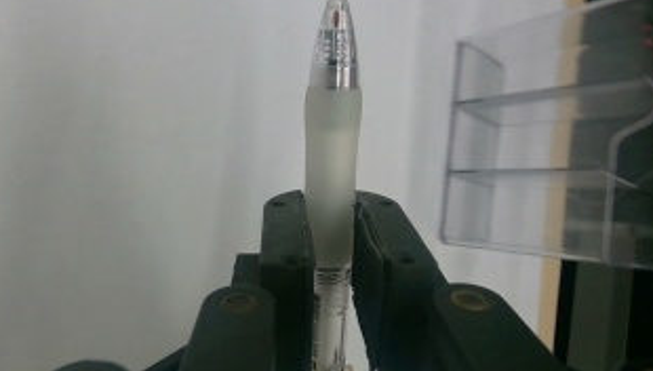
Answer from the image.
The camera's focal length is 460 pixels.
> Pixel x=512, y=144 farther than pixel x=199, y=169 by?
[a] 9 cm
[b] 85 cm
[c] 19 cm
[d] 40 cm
[a] 9 cm
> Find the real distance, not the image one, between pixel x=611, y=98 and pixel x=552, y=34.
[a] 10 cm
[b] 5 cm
[b] 5 cm
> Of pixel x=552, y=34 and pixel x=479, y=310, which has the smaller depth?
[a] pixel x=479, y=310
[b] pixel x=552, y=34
[a] pixel x=479, y=310
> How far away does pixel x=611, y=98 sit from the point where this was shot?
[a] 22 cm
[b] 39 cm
[a] 22 cm
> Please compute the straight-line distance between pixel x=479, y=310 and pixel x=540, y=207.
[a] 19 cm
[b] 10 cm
[a] 19 cm
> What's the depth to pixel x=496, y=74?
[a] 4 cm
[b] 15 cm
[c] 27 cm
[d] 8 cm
[c] 27 cm
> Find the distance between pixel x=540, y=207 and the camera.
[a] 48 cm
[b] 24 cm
[b] 24 cm
